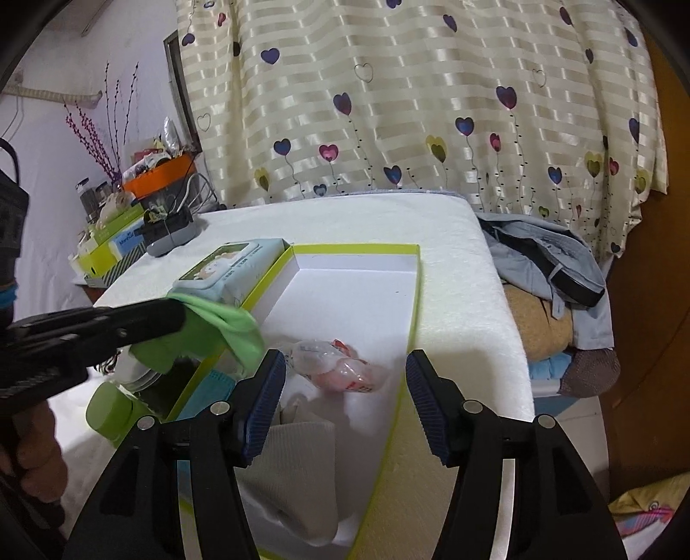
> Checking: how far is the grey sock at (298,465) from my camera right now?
about 104 mm
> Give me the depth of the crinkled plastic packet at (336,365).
about 158 mm
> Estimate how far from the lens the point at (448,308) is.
about 232 mm
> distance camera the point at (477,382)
about 167 mm
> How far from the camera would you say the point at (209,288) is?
about 216 mm
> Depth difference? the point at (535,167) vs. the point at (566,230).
about 78 mm
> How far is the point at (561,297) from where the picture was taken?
about 385 mm
